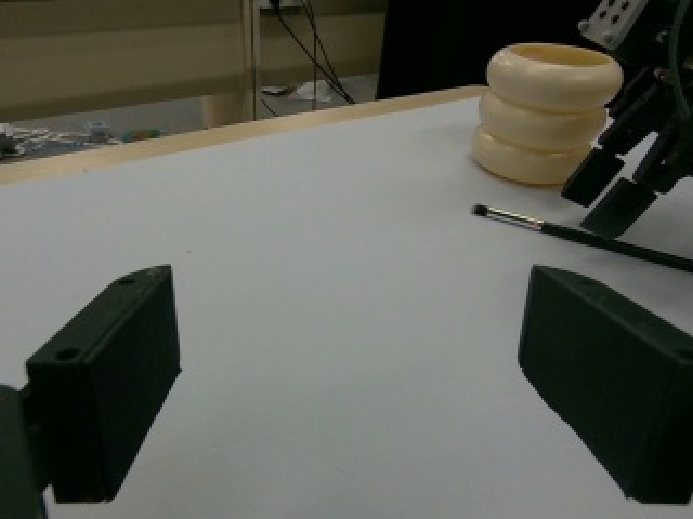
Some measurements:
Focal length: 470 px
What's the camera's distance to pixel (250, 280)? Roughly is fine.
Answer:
0.29 metres
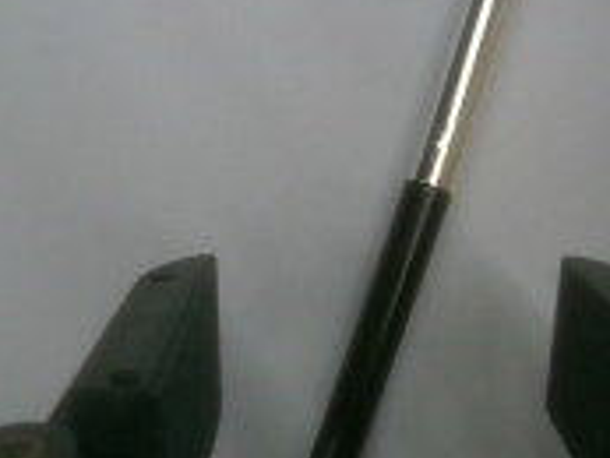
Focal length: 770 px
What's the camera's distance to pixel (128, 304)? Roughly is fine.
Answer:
0.09 metres
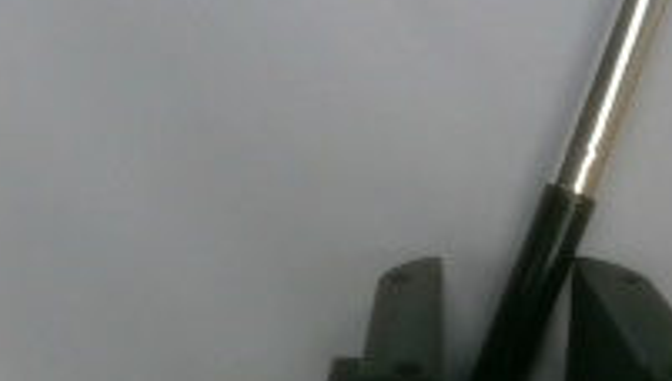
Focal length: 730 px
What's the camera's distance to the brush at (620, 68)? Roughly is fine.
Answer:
0.11 metres
